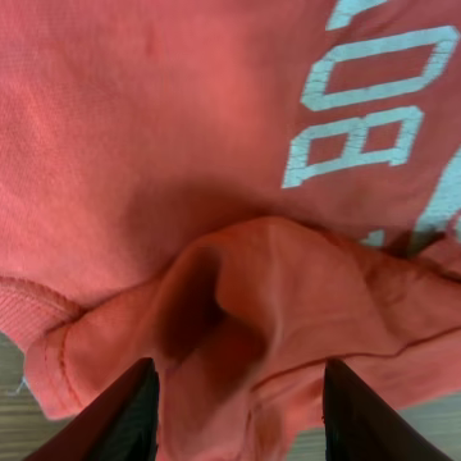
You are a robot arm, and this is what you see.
Looking down the gripper's axis, how far ahead of the tips is the red cloth at pixel (68, 133)?
A) 0.006 m B) 0.024 m C) 0.011 m
Answer:
B)
Where does the red cloth at pixel (68, 133) sit, left or right, with respect to the gripper?
A) left B) right
Answer:
A)
